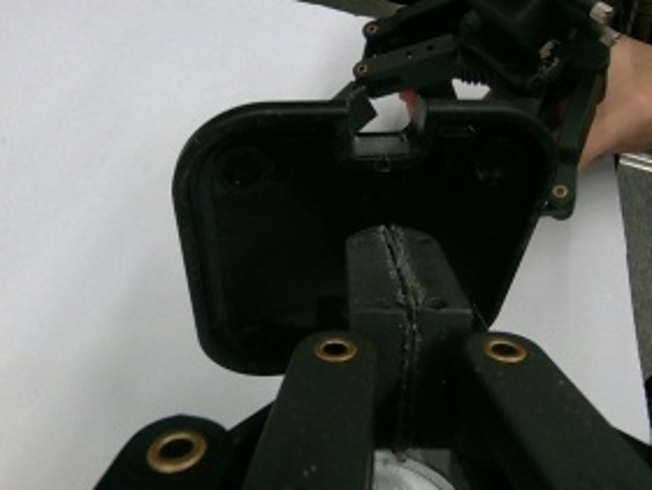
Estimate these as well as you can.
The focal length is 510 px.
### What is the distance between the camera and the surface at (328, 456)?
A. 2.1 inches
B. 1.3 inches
A

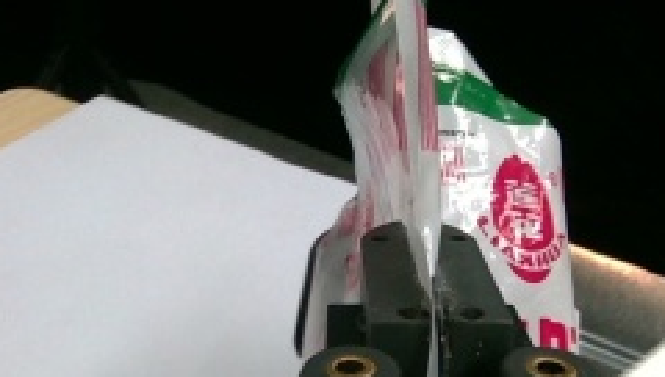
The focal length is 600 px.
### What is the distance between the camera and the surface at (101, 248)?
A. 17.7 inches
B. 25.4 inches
A

